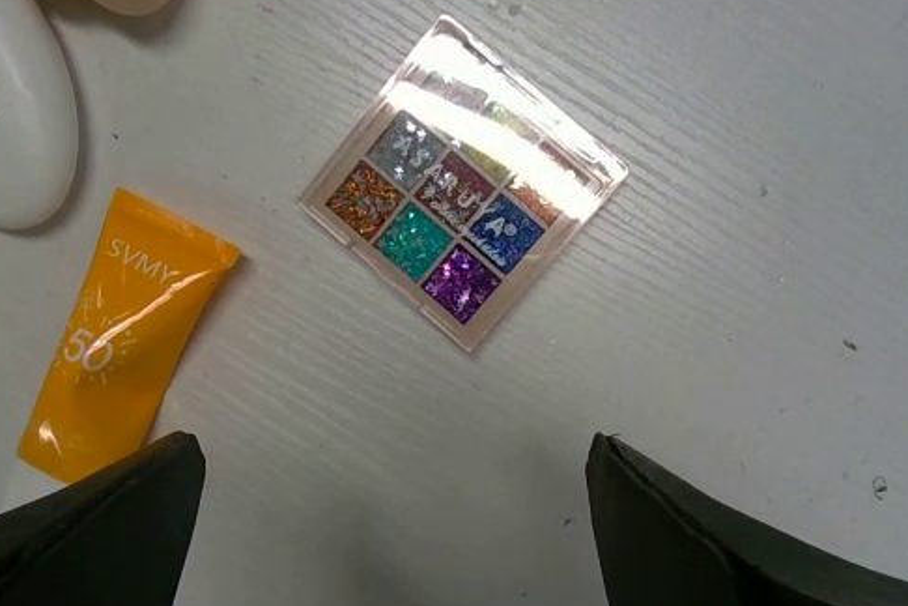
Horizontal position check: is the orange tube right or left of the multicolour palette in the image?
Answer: left
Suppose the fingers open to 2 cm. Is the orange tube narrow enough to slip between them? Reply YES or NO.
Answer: NO.
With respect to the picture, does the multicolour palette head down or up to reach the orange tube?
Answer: down
